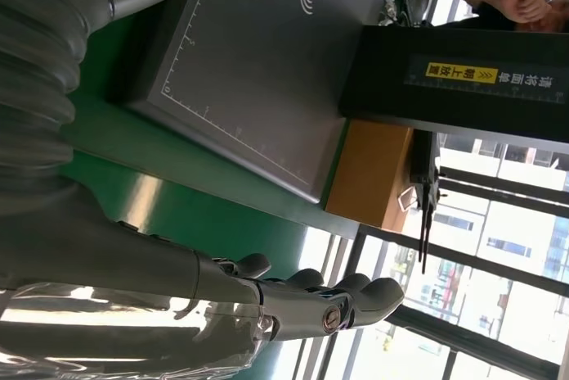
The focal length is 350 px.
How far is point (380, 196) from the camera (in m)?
0.66
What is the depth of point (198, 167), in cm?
36.9
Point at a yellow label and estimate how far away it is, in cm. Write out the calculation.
Pixel: (441, 70)
Endpoints: (426, 69), (496, 76)
Size in the image = sqrt((496 - 426)**2 + (76 - 69)**2) = 70 px
True size ~ 9.4 cm
Depth = focal length * true size / size in the image = 350 * 9.4 / 70 = 47.0 cm
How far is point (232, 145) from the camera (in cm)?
36.4
